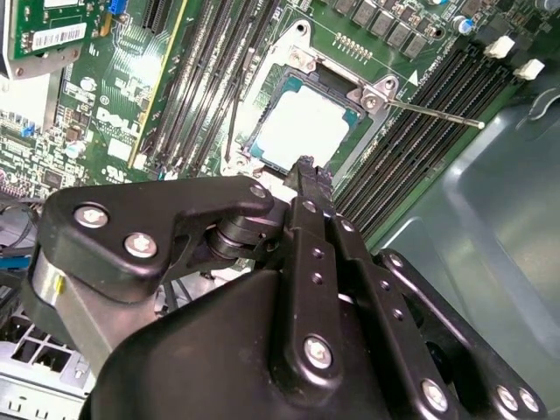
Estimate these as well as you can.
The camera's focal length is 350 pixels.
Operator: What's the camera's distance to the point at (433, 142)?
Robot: Depth: 8.0 inches.
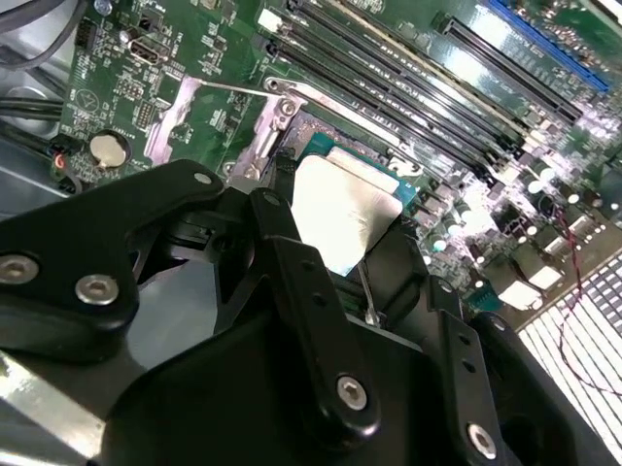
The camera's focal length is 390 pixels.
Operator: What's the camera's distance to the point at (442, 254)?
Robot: Depth: 10.4 inches.
